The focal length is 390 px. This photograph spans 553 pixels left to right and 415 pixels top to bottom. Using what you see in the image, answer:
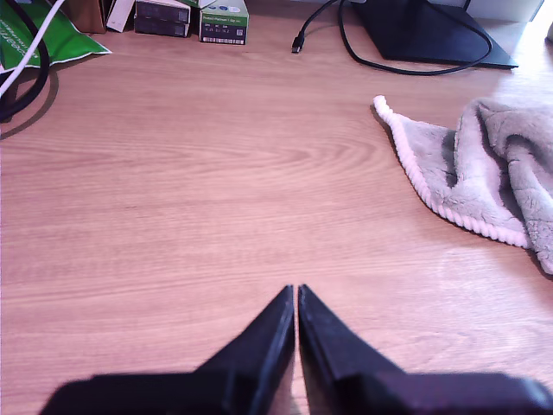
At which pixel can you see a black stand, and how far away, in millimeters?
[428, 35], 500 millimeters

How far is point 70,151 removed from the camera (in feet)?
0.894

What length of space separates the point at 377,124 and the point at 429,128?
0.049 metres

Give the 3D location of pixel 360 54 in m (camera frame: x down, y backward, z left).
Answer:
(-0.182, -0.454, -0.091)

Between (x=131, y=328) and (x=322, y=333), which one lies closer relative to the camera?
(x=322, y=333)

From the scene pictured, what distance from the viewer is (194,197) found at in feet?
0.865

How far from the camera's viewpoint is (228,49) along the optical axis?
41.2 cm

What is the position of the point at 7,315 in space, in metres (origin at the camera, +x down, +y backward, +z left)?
(0.050, -0.191, 0.134)

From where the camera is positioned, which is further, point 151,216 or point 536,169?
point 536,169

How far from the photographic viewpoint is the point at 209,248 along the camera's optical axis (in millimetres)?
237

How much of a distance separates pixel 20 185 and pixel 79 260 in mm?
73

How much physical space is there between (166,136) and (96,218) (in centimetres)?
9.2

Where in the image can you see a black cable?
(346, 44)

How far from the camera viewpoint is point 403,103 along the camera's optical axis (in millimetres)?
395

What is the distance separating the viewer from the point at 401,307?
0.233 meters

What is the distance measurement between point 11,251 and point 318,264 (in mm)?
173

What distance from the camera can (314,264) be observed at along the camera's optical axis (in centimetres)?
24.3

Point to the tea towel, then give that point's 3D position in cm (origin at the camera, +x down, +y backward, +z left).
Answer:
[484,173], at (-3.0, -30.1, -15.5)

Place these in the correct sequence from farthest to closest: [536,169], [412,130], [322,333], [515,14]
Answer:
[515,14] > [412,130] > [536,169] > [322,333]

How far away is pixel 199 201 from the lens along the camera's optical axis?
262 millimetres
